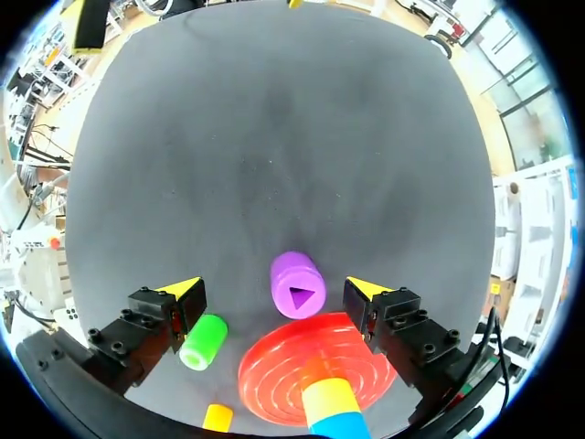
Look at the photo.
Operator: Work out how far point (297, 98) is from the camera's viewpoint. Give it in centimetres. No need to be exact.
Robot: Its depth is about 16 centimetres.
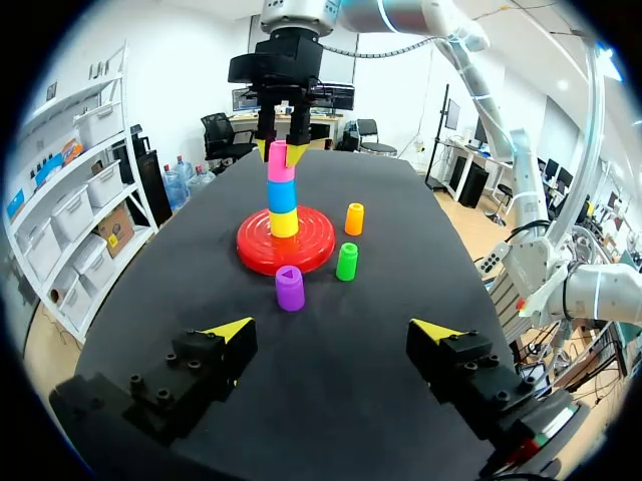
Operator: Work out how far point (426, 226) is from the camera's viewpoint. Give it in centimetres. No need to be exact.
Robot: Its depth is about 44 centimetres.
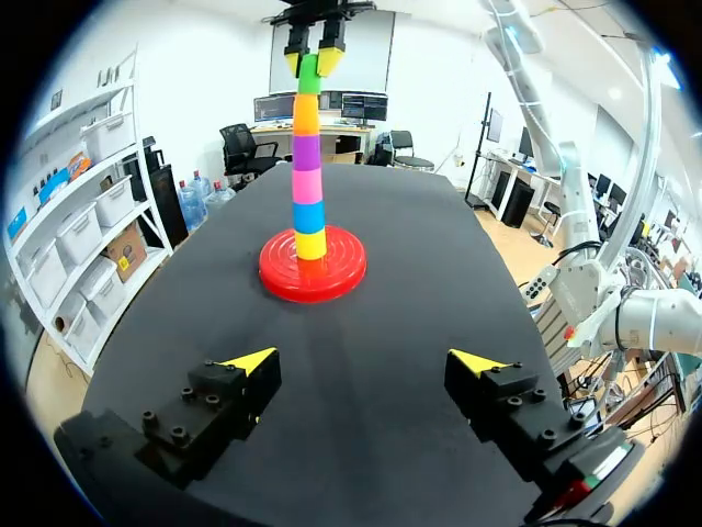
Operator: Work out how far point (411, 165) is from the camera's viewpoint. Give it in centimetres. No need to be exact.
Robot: Its depth is about 200 centimetres.
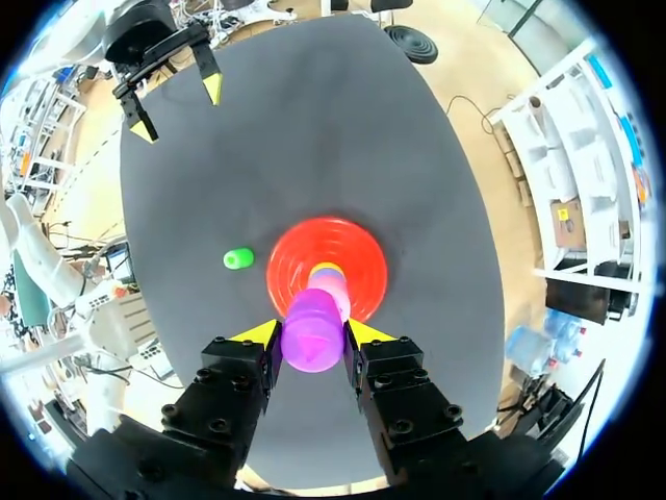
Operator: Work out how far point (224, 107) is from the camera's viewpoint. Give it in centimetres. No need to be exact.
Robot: Its depth is about 32 centimetres.
